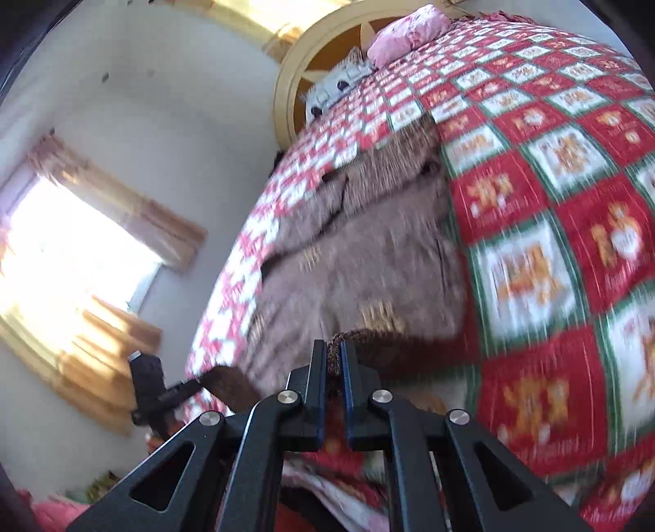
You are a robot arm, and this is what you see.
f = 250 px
Q1. i need the depth for the spot at pixel (236,168)
In meters, please. Return JSON.
A1. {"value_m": 2.099}

Q2. What is the distance between the camera and the spot at pixel (452,167) in meters? Return JSON.
A2. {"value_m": 0.248}

Q3. Where along the depth axis is the spot at pixel (382,422), counting from the camera in meters? Return JSON.
A3. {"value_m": 0.066}

Q4. what depth is the spot at pixel (225,339) at
In meters, please. Return JSON.
A4. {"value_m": 0.552}

Q5. What depth does the camera see the spot at pixel (489,376) at in meters? Return JSON.
A5. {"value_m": 0.138}

Q6. Tell which is farther away: the spot at pixel (368,109) or the spot at pixel (190,340). Return JSON.
A6. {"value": "spot at pixel (190,340)"}

Q7. The spot at pixel (368,109) is how far from the spot at pixel (452,167) in meters? Return JSON.
A7. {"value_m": 0.616}

